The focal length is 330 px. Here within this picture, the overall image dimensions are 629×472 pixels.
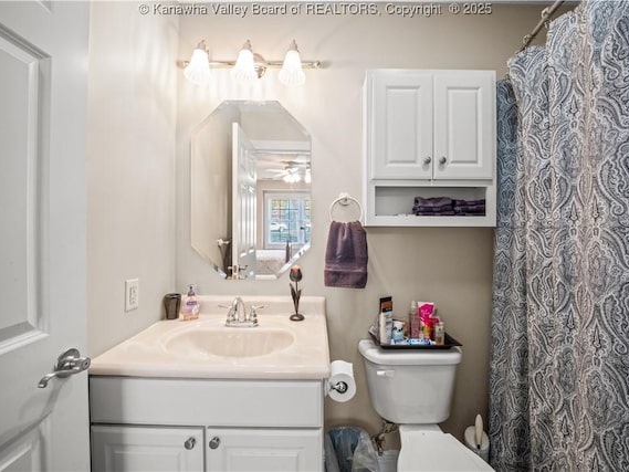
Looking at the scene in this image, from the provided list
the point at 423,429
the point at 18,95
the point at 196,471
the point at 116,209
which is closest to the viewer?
the point at 18,95

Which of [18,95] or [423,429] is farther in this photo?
[423,429]

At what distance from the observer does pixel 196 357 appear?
105 cm

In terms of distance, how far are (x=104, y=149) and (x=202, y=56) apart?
703 mm

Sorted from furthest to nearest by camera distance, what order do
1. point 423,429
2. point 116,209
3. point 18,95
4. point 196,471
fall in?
1. point 423,429
2. point 116,209
3. point 196,471
4. point 18,95

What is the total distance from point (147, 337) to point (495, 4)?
7.13ft

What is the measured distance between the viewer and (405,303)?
1608 mm

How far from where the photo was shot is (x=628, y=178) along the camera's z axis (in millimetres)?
870

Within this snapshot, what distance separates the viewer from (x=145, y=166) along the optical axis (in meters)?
1.32

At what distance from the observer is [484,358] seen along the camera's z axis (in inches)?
63.4

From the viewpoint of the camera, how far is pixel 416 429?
139 centimetres

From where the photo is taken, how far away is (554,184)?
1144 millimetres

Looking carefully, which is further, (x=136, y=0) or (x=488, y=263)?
(x=488, y=263)

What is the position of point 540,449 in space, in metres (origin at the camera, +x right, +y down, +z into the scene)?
(0.83, 0.79, 1.20)

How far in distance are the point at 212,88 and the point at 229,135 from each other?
245mm

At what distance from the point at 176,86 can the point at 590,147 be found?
167 cm

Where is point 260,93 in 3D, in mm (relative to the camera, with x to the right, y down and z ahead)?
(-264, -694, 1593)

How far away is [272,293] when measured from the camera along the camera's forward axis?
1.60 metres

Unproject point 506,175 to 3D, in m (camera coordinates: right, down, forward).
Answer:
(0.85, -0.27, 1.45)

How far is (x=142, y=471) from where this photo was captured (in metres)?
0.96

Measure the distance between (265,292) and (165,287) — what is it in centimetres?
46

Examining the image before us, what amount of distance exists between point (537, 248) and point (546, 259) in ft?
0.16
